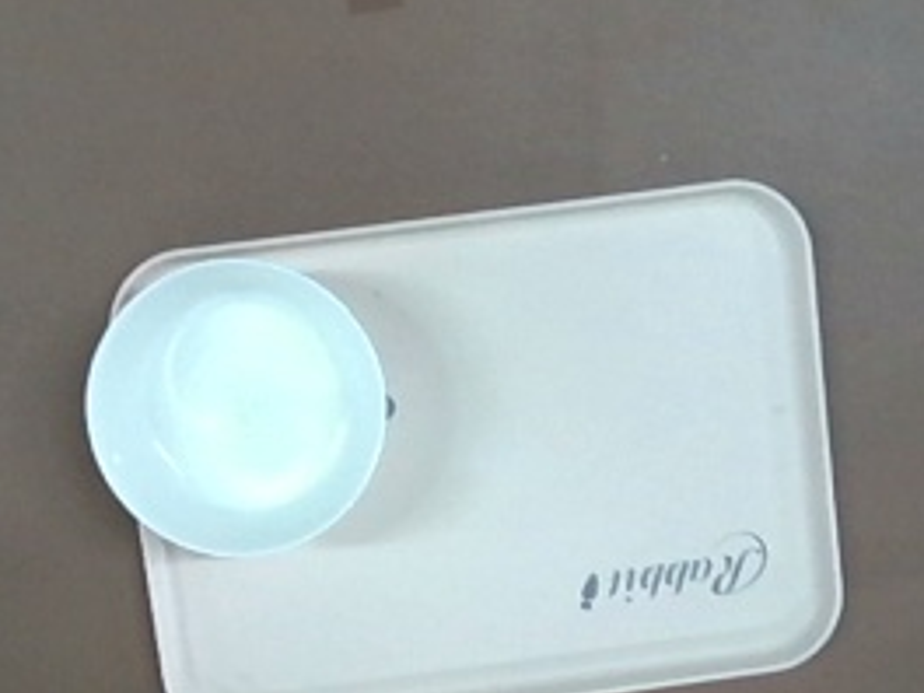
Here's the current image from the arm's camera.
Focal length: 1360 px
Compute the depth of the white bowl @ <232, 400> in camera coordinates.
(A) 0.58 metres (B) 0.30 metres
A

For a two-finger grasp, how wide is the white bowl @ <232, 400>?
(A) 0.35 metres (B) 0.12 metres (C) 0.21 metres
B

